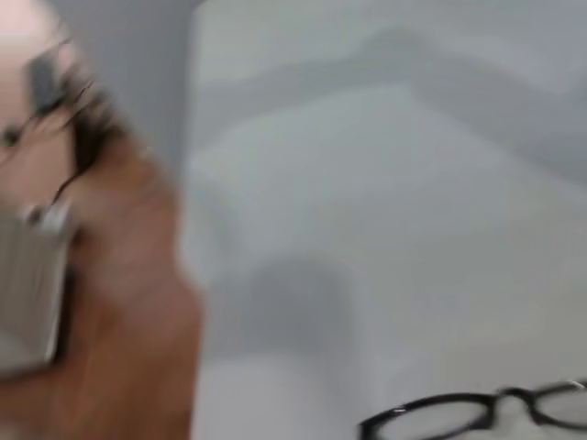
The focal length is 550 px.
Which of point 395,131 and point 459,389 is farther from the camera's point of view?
point 395,131

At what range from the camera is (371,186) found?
388 mm

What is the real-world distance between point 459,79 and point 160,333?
1.097m

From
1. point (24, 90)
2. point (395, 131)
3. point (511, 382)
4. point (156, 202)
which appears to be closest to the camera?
point (511, 382)

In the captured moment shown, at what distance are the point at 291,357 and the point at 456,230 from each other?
12.9cm

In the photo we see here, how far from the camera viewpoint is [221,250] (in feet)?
1.309

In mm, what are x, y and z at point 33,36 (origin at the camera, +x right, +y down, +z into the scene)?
(-1146, -798, 2413)

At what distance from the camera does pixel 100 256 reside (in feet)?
5.120

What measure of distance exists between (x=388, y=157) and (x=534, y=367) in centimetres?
17.5

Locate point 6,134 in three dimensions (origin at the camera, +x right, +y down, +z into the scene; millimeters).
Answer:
(-1068, -318, 2045)

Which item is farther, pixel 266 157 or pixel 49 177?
pixel 49 177

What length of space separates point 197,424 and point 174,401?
0.976 m

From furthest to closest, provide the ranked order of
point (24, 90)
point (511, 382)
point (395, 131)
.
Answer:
point (24, 90) → point (395, 131) → point (511, 382)

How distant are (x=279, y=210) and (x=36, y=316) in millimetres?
1209

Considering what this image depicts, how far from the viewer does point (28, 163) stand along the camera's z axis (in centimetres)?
192.6

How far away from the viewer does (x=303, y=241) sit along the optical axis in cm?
37.9

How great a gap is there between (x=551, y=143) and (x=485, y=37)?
0.141 metres

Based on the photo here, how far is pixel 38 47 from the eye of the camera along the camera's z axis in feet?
7.695

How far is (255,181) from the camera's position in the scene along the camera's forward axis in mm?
427

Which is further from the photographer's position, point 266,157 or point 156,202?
point 156,202

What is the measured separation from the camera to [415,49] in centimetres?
47.9

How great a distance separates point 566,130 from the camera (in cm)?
38.0

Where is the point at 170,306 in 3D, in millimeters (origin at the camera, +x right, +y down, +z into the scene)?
(-325, 214, 1398)
